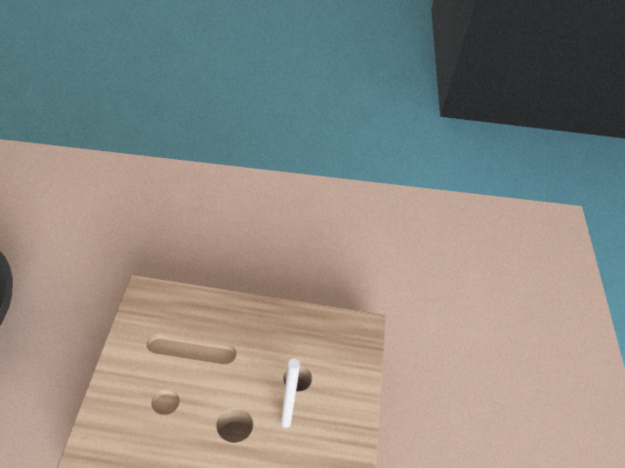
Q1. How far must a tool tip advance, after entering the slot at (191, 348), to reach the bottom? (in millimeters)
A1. 5

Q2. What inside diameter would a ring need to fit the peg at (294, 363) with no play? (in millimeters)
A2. 4

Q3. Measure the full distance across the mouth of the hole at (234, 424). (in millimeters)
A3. 16

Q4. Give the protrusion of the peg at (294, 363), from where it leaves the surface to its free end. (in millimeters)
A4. 54

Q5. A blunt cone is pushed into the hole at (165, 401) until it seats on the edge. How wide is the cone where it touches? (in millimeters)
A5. 12

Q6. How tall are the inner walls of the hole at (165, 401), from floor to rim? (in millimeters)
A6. 5

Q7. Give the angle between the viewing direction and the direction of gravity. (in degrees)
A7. 40

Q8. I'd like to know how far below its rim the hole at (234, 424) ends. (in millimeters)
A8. 15

